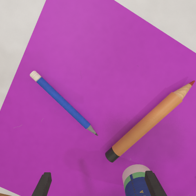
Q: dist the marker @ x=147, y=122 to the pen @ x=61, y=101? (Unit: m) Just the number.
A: 0.109
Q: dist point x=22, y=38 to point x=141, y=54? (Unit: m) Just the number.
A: 0.142
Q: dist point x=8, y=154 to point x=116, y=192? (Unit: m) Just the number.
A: 0.173
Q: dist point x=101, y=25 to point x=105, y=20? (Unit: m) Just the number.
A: 0.007
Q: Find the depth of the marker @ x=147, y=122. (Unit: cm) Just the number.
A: 18.8
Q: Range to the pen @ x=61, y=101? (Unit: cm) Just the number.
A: 18.7
